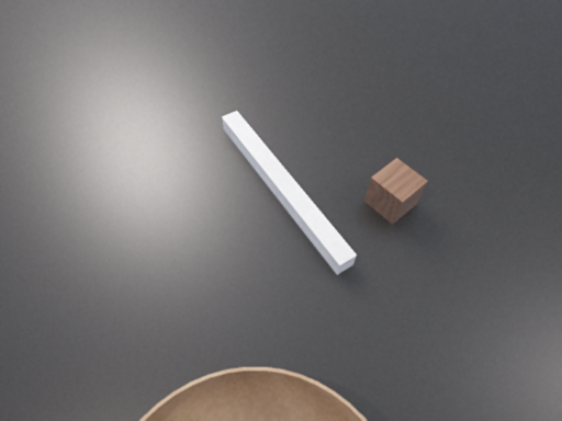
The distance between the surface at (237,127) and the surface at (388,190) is 13.7 cm.
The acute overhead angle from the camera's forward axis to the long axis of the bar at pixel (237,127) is 35 deg.
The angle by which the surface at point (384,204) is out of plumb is 0 deg.
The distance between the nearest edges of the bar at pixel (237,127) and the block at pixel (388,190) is 4.3 cm.
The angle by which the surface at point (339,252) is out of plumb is 89 deg.
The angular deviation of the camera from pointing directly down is 35 deg.
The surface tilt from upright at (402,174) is 90 deg.
